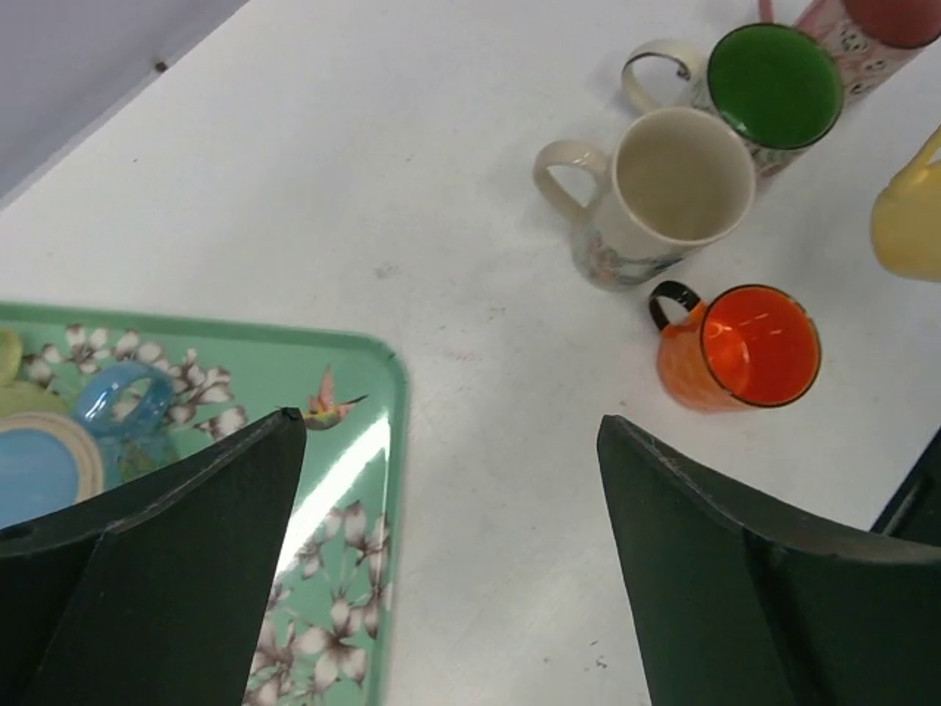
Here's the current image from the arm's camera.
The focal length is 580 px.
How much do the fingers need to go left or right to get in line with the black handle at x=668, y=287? 14.7 cm to the right to line up with the black handle at x=668, y=287.
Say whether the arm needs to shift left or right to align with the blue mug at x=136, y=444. Left.
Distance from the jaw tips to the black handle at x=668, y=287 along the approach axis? 22.6 cm.
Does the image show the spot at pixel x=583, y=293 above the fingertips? Yes.
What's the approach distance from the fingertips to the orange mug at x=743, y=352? Approximately 22.9 cm.
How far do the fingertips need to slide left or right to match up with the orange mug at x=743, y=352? Around 23.1 cm to the right.
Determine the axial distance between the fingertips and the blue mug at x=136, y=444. Estimated 10.8 cm.
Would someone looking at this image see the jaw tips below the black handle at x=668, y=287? Yes.
